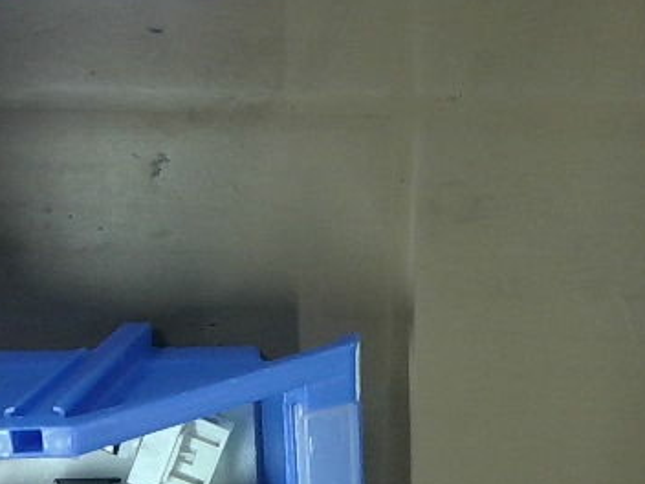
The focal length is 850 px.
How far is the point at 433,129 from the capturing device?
397 mm

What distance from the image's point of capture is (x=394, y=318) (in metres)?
0.415

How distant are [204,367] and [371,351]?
0.087m

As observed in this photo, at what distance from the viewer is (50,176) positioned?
1.361 ft

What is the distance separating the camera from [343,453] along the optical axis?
1.163ft

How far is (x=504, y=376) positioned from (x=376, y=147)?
0.428 feet

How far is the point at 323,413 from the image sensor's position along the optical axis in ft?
1.142

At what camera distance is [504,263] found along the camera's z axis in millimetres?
406

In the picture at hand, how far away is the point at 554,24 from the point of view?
385 millimetres

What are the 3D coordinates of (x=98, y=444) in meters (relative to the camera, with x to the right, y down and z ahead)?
(-0.077, 0.070, 0.297)

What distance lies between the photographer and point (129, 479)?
389mm

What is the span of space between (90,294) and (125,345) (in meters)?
0.050

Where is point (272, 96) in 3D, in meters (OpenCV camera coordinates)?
(-0.023, -0.068, 0.400)

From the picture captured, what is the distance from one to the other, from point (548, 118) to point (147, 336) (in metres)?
0.218

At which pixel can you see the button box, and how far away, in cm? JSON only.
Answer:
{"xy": [65, 391], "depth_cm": 31.6}
